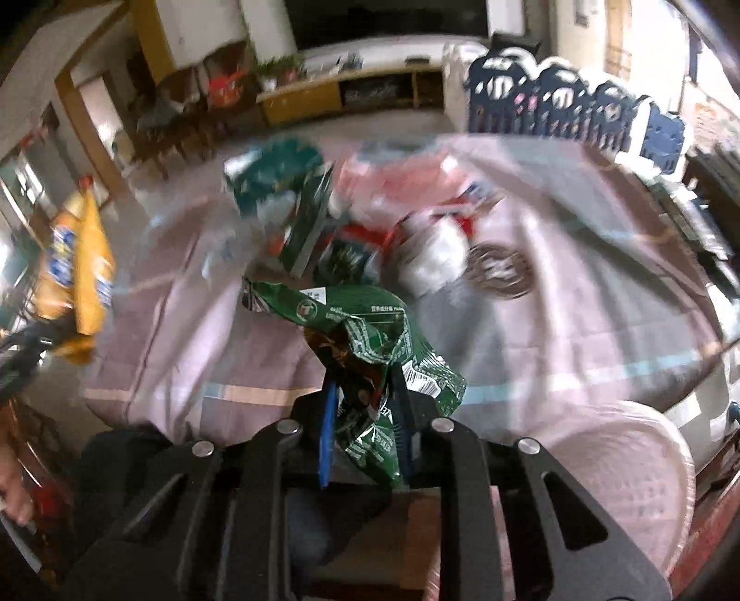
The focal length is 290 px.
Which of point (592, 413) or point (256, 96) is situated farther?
point (256, 96)

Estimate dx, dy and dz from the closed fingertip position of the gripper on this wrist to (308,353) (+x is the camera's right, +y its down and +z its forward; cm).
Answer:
(-5.7, 1.5, 13.5)

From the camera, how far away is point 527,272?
0.278 m

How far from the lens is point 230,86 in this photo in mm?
1622

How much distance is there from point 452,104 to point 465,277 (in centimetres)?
179.4

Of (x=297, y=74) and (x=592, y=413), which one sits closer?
(x=592, y=413)

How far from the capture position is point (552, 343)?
22.5 cm

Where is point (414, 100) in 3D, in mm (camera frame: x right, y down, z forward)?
(382, -1587, 1840)

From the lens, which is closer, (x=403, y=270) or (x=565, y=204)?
(x=403, y=270)

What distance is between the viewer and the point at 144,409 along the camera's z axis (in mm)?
238

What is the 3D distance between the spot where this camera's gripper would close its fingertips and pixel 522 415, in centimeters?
15.5

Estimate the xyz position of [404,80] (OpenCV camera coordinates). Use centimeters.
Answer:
(29.6, -169.8, 170.4)

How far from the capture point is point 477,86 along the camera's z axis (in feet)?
3.431

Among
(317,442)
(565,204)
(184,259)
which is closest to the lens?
(317,442)

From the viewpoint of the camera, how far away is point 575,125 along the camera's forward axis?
41.56 inches

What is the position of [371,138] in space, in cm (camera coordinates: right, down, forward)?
(2.9, -105.0, 164.2)

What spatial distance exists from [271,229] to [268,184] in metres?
0.096

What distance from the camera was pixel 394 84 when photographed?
1.741 m

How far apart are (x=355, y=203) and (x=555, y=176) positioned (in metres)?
0.374

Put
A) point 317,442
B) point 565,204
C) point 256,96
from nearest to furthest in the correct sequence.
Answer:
point 317,442, point 565,204, point 256,96

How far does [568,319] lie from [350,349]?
0.797 feet

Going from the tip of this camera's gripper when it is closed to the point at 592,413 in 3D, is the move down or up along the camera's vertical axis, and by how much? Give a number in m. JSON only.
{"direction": "down", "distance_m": 0.060}

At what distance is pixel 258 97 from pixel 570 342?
2.498m

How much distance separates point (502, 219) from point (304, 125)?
2.275 m

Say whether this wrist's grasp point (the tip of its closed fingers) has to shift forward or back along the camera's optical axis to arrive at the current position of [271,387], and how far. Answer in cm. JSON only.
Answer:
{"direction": "forward", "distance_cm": 11.8}

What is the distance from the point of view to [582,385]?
0.639 ft

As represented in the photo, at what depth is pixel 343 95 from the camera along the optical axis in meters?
1.815
